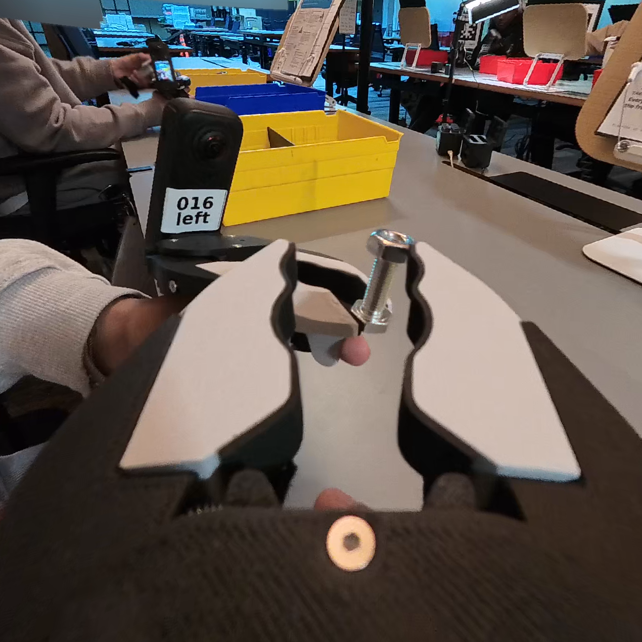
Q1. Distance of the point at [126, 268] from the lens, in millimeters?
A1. Somewhere near 489 mm.

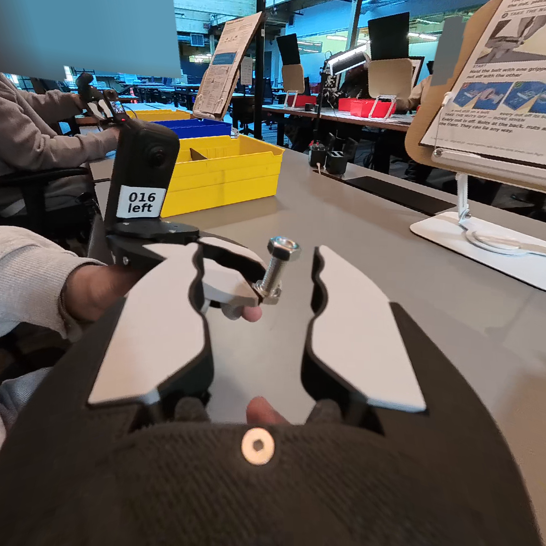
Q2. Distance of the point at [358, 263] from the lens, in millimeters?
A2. Somewhere near 412 mm.

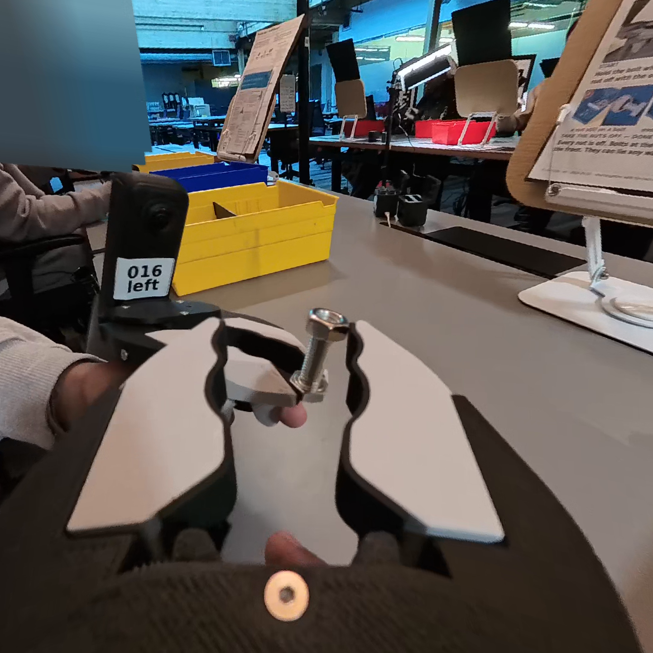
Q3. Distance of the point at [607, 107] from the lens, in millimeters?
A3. Somewhere near 408 mm.

